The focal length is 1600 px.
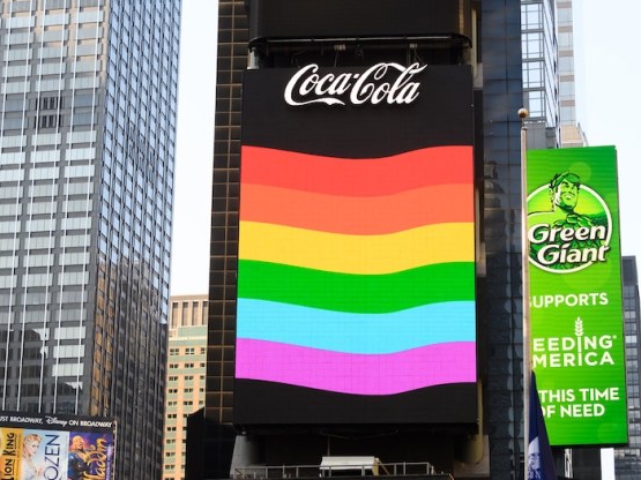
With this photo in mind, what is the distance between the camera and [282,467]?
7890 centimetres

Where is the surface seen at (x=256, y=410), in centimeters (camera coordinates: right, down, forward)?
(-314, 841, 7892)

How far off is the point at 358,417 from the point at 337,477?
4.12 m

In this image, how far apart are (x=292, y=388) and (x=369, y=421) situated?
417 cm

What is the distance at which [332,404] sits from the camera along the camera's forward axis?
78999mm

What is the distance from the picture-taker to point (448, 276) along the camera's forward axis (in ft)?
262

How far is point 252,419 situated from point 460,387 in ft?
33.9

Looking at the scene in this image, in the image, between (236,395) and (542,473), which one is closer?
(542,473)

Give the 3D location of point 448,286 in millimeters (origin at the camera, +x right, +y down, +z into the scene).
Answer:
(6394, 2334, 79617)

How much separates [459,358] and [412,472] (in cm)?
622

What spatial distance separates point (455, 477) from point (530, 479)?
37.1 meters

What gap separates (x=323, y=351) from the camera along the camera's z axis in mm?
79816

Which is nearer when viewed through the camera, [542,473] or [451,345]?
[542,473]

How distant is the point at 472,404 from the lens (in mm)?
77667

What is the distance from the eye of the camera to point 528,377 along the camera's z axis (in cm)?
4409

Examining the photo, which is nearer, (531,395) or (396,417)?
(531,395)

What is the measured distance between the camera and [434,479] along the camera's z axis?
7432 centimetres

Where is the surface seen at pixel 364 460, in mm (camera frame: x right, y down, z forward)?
(2101, 10590, 76480)

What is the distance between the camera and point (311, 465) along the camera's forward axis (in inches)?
3135

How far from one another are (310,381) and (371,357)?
328 centimetres

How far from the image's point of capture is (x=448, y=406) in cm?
7774
